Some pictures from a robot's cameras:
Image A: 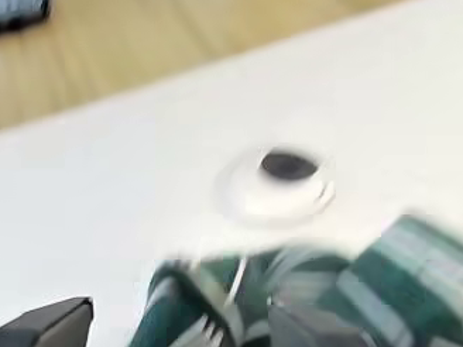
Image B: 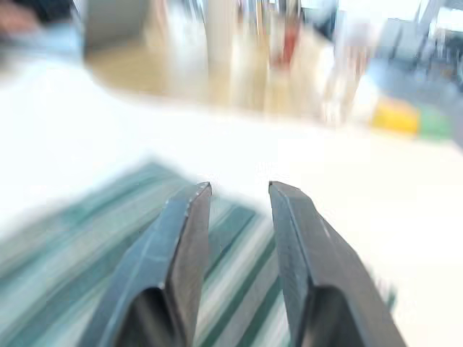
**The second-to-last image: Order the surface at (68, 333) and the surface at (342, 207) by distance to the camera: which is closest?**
The surface at (68, 333) is closer to the camera.

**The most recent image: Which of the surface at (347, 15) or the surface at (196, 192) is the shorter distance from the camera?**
It's the surface at (196, 192).

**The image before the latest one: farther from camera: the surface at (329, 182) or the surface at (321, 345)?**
The surface at (329, 182) is the more distant one.

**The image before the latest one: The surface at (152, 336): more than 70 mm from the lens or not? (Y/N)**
Y

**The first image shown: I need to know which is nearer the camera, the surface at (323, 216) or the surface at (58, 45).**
The closer one is the surface at (323, 216).

